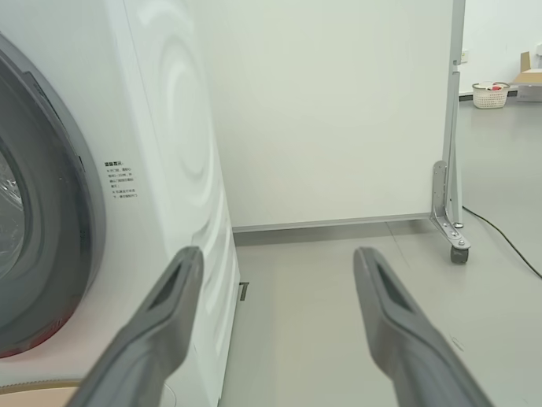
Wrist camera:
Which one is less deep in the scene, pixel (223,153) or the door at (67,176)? The door at (67,176)
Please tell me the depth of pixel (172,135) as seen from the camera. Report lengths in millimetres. 566 millimetres
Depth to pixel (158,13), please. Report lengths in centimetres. 55.8 centimetres
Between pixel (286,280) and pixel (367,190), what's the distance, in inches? 13.2 inches
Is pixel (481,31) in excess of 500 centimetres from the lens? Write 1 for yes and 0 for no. 0
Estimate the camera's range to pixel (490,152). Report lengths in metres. 1.865 metres
